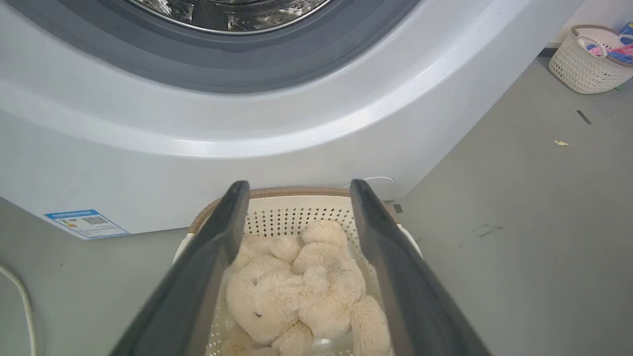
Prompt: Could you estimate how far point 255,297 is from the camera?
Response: ~34 centimeters.

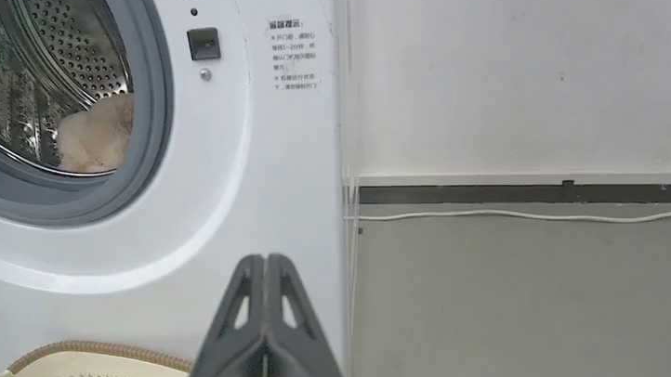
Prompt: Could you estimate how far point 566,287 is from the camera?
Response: ~78 centimeters.

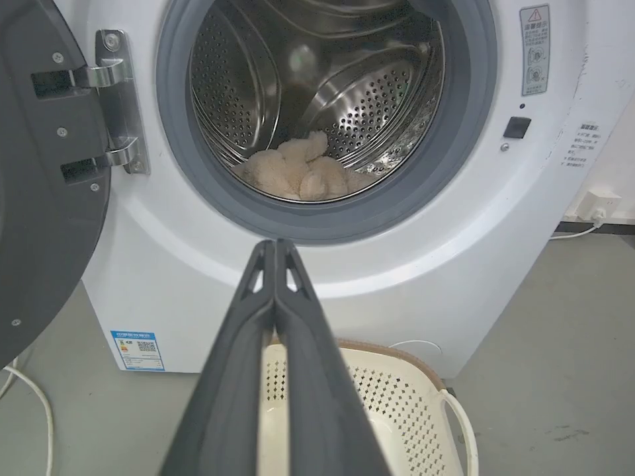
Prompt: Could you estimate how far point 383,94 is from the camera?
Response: ~68 centimeters.

